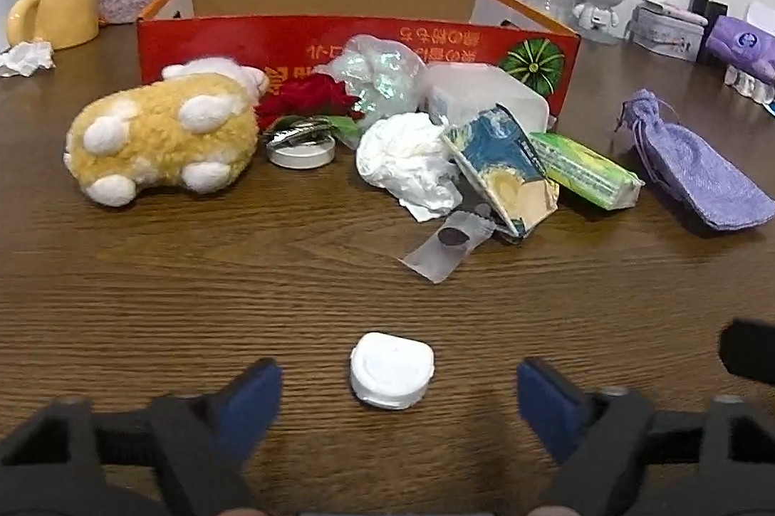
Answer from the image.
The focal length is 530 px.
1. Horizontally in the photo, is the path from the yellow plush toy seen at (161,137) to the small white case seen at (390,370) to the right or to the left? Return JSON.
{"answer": "right"}
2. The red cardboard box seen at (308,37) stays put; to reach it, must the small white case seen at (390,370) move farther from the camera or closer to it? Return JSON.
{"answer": "farther"}
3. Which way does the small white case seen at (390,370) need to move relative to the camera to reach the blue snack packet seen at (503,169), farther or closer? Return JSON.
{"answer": "farther"}
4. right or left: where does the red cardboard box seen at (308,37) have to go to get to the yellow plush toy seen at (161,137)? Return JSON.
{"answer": "left"}
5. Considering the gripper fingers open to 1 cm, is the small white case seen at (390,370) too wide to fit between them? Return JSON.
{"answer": true}
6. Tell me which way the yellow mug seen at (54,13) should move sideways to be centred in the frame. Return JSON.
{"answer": "right"}
